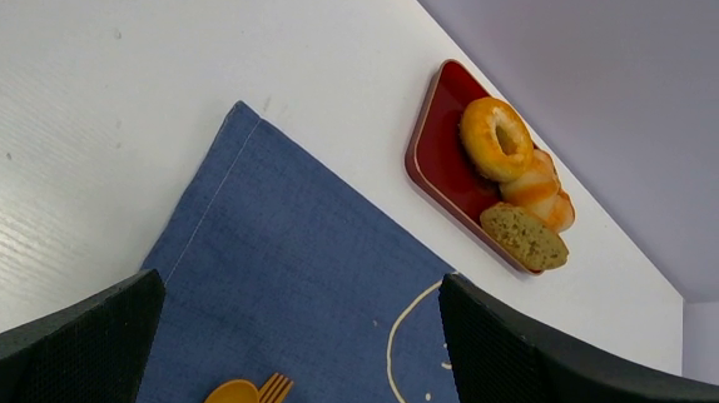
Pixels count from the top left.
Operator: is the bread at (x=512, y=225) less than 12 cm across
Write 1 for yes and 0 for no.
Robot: 1
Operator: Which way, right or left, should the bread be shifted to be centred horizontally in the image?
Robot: left
